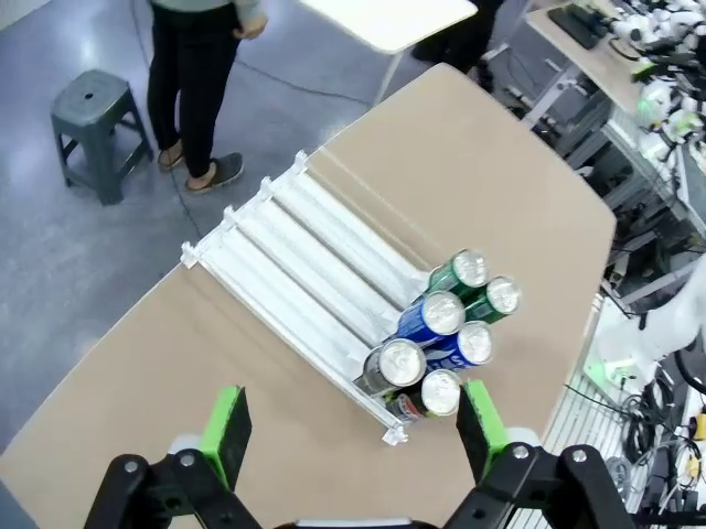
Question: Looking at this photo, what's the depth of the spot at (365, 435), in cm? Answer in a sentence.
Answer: The camera is separated from the spot at (365, 435) by 49 cm.

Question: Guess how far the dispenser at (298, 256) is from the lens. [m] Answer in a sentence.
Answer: Relative to the camera, the dispenser at (298, 256) sits at a depth of 0.56 m.

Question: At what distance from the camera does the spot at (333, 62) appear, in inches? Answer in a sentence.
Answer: The camera sees the spot at (333, 62) at a depth of 83 in.

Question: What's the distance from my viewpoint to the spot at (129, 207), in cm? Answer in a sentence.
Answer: The distance from the camera to the spot at (129, 207) is 141 cm.

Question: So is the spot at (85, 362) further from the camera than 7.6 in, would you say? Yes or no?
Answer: Yes.

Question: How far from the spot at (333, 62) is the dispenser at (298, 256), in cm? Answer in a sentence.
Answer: The direct distance between the dispenser at (298, 256) and the spot at (333, 62) works out to 195 cm.

